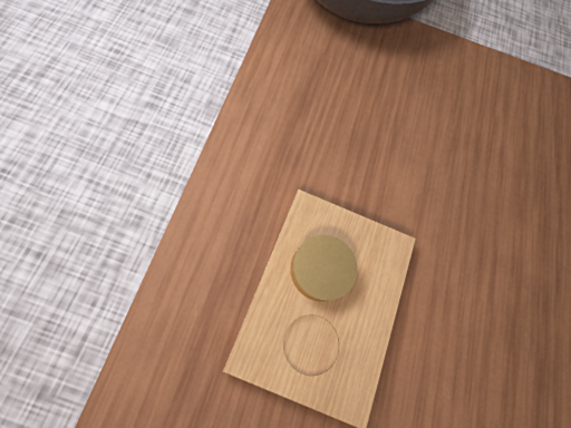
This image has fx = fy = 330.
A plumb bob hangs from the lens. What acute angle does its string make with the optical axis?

19 deg

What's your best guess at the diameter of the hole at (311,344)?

4.5 cm

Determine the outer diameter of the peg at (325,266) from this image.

5.2 cm

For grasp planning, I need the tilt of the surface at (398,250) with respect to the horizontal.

0 deg

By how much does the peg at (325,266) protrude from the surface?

1.8 cm

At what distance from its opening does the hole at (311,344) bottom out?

0.3 cm

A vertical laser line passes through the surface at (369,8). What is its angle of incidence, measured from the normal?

75 deg

